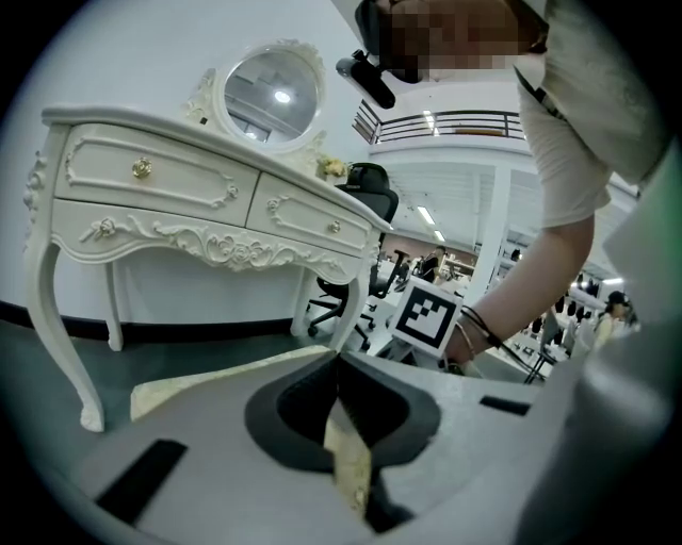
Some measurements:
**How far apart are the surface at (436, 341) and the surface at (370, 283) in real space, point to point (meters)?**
0.843 m.

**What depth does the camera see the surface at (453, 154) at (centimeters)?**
181.6 cm.

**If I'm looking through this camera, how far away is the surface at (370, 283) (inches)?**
38.6 in.

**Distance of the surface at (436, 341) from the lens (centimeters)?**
14.3 cm.

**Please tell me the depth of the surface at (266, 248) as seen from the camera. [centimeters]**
32.6 cm.

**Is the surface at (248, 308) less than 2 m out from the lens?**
Yes.

